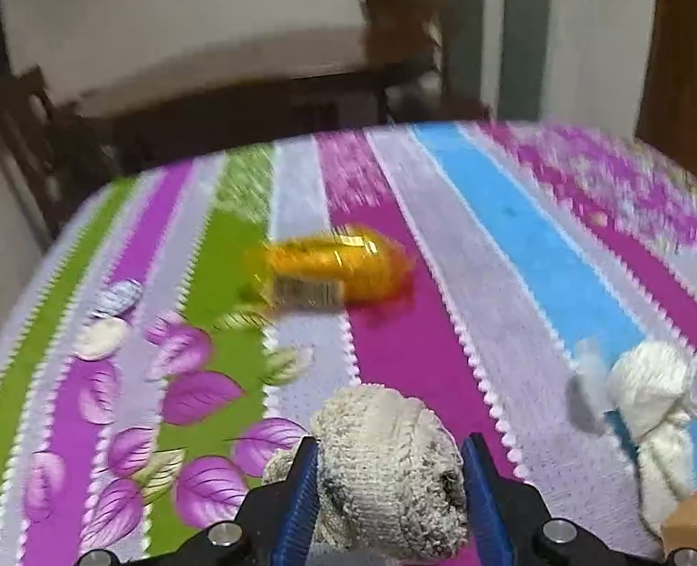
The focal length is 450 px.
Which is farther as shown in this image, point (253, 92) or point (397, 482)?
point (253, 92)

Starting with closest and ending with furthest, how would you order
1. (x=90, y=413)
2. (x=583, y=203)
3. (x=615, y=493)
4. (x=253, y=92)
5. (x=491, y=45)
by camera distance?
1. (x=615, y=493)
2. (x=90, y=413)
3. (x=583, y=203)
4. (x=253, y=92)
5. (x=491, y=45)

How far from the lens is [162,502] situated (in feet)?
0.583

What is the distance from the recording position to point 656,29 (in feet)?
4.431

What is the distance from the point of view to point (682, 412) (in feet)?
0.516

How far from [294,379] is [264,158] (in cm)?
34.0

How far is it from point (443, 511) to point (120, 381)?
8.68 inches

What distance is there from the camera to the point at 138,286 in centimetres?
32.0

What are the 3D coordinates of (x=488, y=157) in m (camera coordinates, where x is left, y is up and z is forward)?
(-0.150, 0.141, 0.457)

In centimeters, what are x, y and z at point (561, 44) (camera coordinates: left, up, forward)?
(-108.5, 133.4, 193.7)

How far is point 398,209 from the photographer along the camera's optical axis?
37.1cm

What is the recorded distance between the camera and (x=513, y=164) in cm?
44.2

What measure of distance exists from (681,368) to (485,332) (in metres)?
0.114

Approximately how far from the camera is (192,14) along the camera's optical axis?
1.643 meters

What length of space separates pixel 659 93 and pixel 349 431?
2189mm

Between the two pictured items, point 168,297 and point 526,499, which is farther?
point 168,297

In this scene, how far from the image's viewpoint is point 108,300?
0.310 metres

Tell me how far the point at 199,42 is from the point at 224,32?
0.399ft

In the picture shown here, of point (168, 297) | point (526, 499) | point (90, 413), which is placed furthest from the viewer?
point (168, 297)

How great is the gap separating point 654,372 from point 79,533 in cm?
29.0

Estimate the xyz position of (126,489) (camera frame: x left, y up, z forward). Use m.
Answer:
(0.114, -0.098, 0.183)

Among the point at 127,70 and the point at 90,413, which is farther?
the point at 127,70

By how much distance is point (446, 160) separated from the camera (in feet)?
1.488
